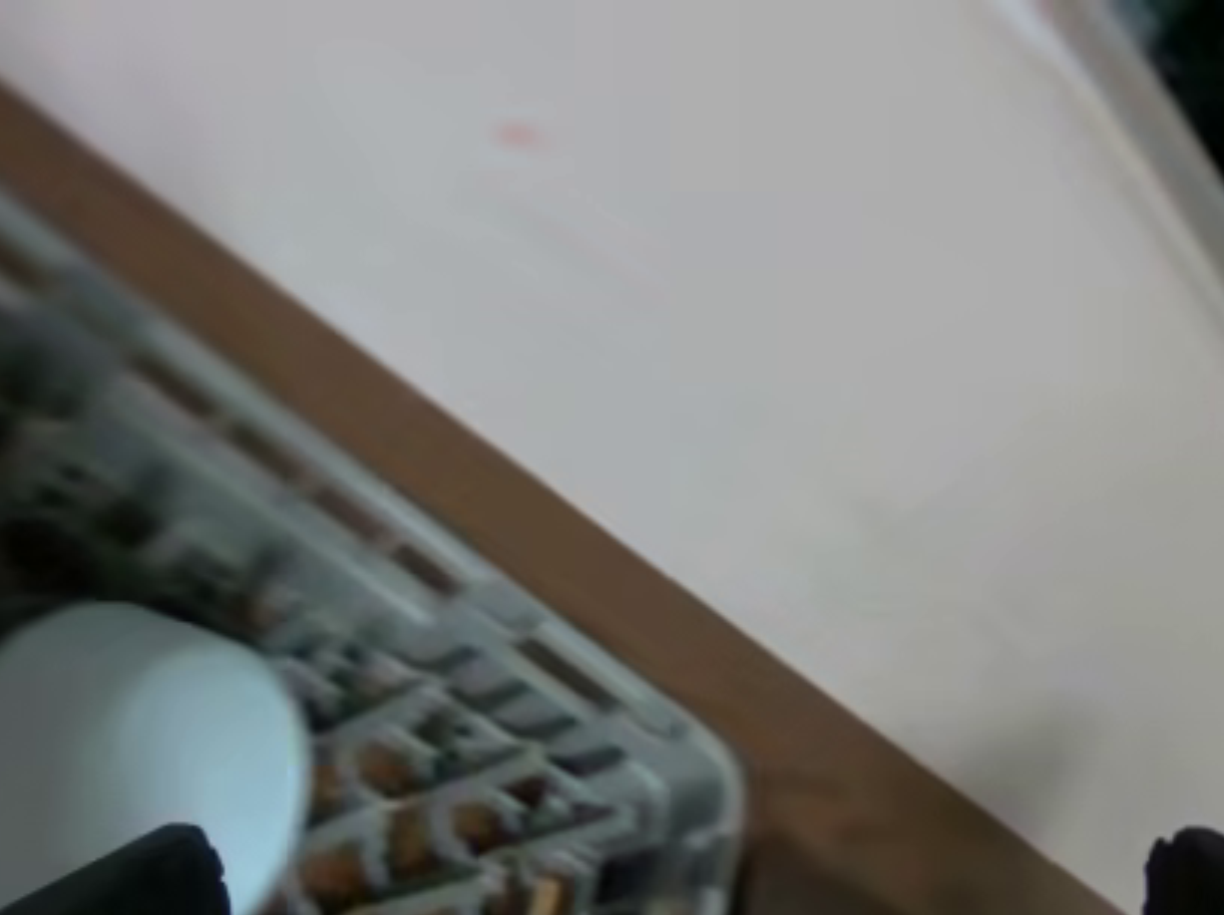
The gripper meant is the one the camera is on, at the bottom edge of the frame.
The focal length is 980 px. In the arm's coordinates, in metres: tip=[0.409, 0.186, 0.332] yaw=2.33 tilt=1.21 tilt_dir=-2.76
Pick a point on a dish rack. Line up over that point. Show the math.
Dish rack: pixel (1, 458)
Spot straight below the gripper: below the picture
Offset right in the picture ≈ -0.053 m
Offset up in the picture ≈ 0.207 m
Picture right, in the arm's axes = (cos(yaw), sin(yaw)) = (cos(2.33), sin(2.33)) = (-0.688, 0.725)
Picture up, in the arm's axes = (-sin(yaw), cos(yaw)) = (-0.725, -0.688)
Move = offset right · picture right + offset up · picture up = -0.053 · (-0.688, 0.725) + 0.207 · (-0.725, -0.688) = (-0.114, -0.181) m
New position = tip + move = (0.409, 0.186) + (-0.114, -0.181) = (0.295, 0.005) m
Length of the move = √((-0.114)² + (-0.181)²) = 0.214 m
Lined up already (within 0.02 m)? 0.214 ≥ 0.02, so no
